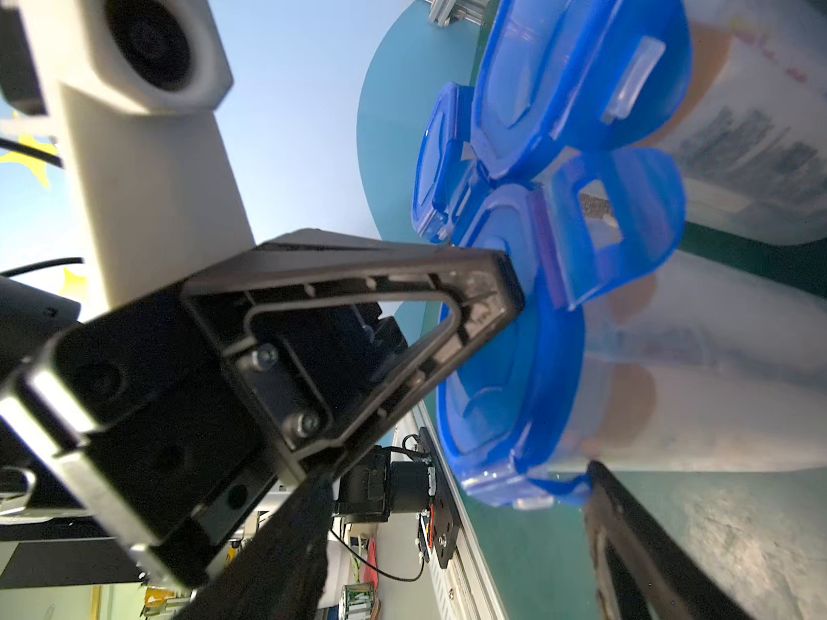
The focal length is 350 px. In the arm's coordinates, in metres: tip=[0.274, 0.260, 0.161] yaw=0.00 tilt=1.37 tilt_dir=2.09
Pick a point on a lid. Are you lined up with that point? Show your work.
Lid: at (588, 65)
Spot straight below the gripper: (451, 488)
Offset right in the image ≈ 0.071 m
Offset up in the image ≈ 0.078 m
Image right, in the arm's axes = (cos(yaw), sin(yaw)) = (cos(0.00), sin(0.00)) = (1.000, 0.000)
Image up, in the arm's axes = (-sin(yaw), cos(yaw)) = (0.000, 1.000)
Move = offset right * image right + offset up * image up = 0.071 * (1.000, 0.000) + 0.078 * (0.000, 1.000) = (0.071, 0.078) m
New position = tip + move = (0.274, 0.260) + (0.071, 0.078) = (0.345, 0.338) m
Length of the move = sqrt(0.071^2 + 0.078^2) = 0.105 m
Lined up (within 0.02 m)? 0.105 >= 0.02, so no
